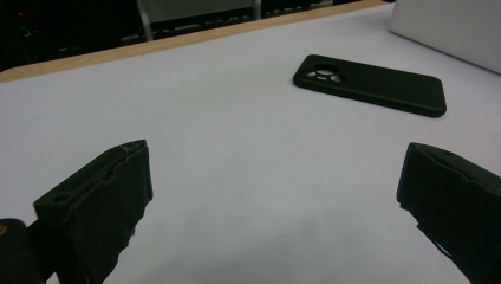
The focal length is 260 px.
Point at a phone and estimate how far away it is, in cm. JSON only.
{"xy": [370, 84], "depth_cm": 29.3}
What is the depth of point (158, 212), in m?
0.186
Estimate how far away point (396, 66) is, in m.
0.345
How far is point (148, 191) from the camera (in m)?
0.086
